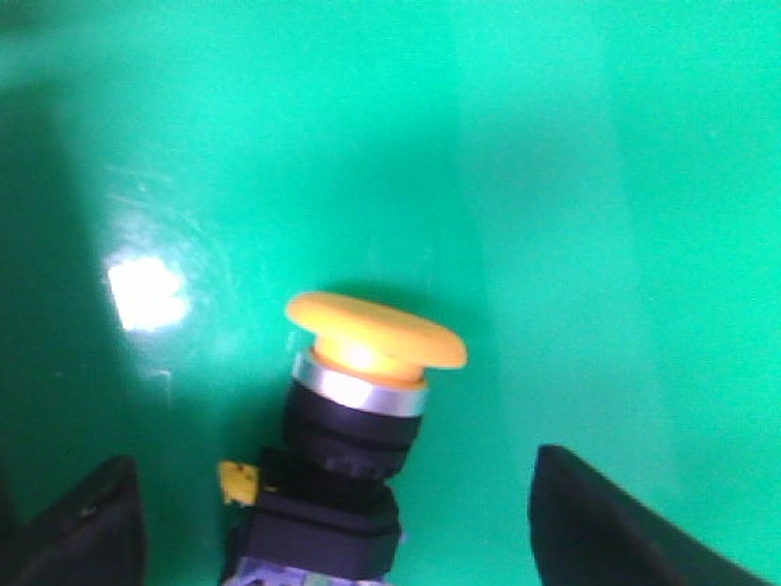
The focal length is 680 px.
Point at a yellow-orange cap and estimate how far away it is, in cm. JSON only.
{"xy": [385, 345], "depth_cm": 11.6}
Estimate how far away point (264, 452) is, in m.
0.128
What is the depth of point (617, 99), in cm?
14.0
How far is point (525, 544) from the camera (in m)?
0.147
